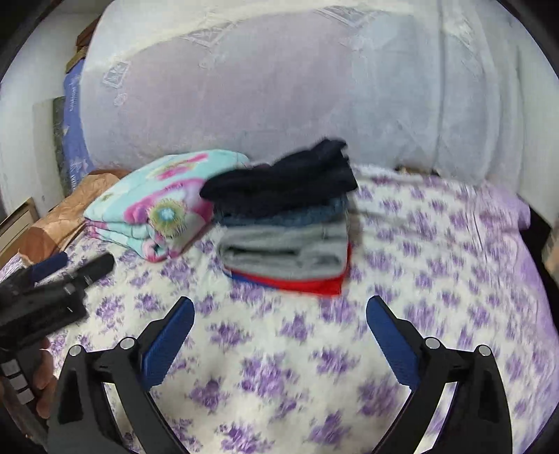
Give me the depth of point (268,316). I'd say 32.7 centimeters.
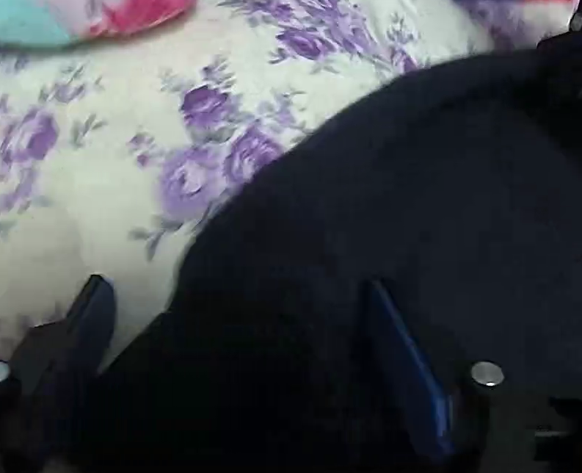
Give me the depth of point (263,217). I'd say 12.1 centimeters.
